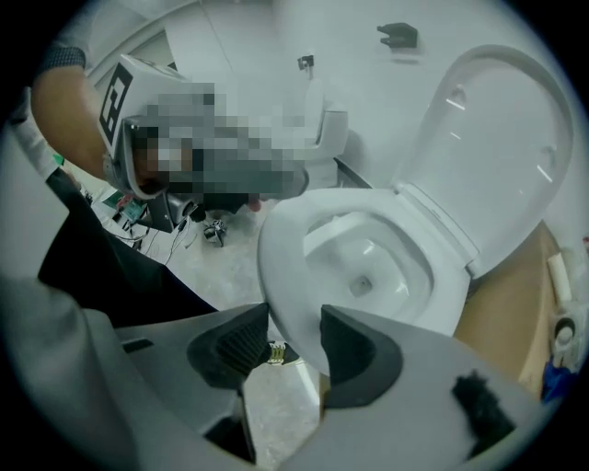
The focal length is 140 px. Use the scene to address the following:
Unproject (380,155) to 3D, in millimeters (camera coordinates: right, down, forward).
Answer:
(558, -536, 746)

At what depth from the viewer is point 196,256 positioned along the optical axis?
88.7 cm

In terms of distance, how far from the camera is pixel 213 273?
79.4 cm

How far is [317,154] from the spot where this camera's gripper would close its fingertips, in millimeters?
969

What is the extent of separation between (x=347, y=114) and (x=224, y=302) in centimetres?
133.9

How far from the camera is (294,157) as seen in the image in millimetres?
834

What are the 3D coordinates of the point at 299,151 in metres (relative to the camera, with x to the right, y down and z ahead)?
(0.028, -0.547, 0.804)

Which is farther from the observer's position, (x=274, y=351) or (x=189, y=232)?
(x=189, y=232)

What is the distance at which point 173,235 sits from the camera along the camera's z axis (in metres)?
1.04

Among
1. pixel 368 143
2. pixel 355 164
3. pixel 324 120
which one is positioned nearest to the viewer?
pixel 324 120

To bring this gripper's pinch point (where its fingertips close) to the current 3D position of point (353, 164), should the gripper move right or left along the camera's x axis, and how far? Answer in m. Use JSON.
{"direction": "right", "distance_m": 0.502}

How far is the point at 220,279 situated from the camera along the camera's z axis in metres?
0.77

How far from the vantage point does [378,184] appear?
34.33 inches

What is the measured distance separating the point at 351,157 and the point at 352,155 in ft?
0.10

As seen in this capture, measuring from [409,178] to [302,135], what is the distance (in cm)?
80.7

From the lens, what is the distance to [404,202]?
1.184 feet

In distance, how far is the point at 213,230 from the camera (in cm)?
87.6

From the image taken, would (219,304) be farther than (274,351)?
Yes

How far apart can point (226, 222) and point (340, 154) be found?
1.01m

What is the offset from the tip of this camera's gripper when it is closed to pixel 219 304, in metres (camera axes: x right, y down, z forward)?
(-0.419, 0.327, 0.574)

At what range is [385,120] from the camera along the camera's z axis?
0.58 meters

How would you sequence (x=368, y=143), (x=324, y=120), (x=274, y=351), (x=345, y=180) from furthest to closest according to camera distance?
(x=345, y=180), (x=368, y=143), (x=324, y=120), (x=274, y=351)

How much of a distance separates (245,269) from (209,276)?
0.26 meters

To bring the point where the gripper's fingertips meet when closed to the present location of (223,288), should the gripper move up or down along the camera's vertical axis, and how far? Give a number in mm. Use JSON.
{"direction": "down", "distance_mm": 250}

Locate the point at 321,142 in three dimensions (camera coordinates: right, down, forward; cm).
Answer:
(17.1, -61.0, 78.4)

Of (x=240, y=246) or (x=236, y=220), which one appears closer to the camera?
(x=240, y=246)

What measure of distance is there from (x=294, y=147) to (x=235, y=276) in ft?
2.83
